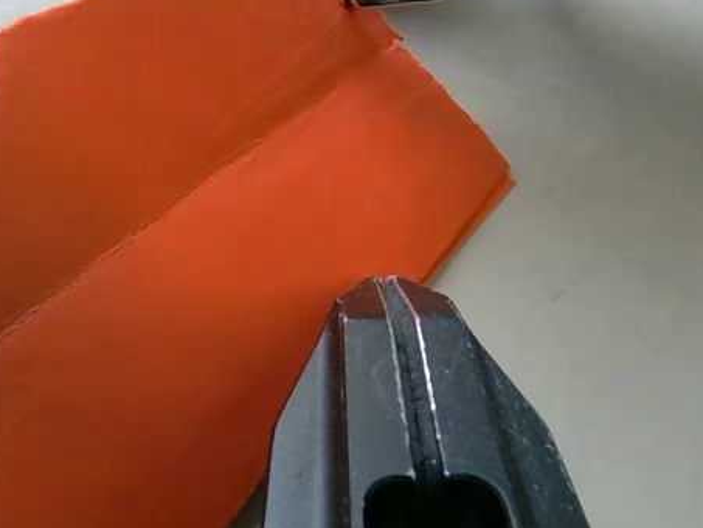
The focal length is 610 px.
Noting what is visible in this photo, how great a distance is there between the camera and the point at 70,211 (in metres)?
0.09

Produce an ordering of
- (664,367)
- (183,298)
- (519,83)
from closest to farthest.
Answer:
1. (183,298)
2. (664,367)
3. (519,83)

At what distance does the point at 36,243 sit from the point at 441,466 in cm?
6.6

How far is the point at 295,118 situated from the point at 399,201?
0.083 ft

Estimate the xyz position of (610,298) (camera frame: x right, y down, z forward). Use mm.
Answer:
(50, 7, 118)

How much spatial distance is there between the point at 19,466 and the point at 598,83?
14.6 cm

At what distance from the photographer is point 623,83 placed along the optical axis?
154 millimetres

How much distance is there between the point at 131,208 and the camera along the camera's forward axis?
0.10 metres

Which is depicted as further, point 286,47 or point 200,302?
point 286,47

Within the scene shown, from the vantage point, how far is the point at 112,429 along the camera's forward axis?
0.08m

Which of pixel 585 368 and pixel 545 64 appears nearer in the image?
pixel 585 368

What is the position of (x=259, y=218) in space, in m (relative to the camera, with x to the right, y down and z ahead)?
(-0.016, -0.008, 0.104)

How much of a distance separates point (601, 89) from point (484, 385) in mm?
111

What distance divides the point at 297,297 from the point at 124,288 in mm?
26

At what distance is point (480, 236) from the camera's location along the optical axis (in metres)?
0.12

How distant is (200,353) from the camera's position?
0.09 metres

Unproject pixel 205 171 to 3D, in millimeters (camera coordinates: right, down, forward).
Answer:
(-25, -16, 103)

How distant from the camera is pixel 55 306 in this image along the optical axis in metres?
0.09

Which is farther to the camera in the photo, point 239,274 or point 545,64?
point 545,64

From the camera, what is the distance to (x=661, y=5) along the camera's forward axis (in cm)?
17.8

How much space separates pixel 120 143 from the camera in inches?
3.83

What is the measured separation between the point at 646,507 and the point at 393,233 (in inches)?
2.38

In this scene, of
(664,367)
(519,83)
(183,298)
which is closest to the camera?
(183,298)
